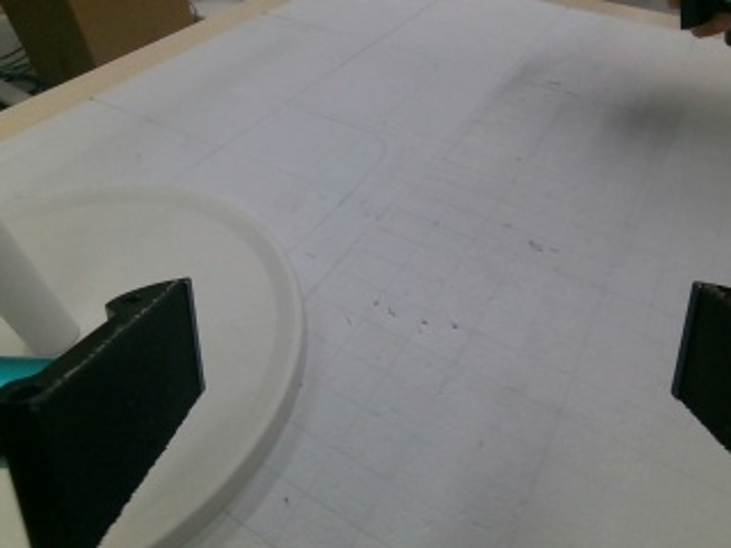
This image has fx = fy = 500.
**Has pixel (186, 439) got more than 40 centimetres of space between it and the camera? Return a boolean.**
false

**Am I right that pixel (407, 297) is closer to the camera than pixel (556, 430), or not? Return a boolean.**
false

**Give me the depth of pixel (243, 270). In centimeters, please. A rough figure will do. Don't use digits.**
twenty-four centimetres

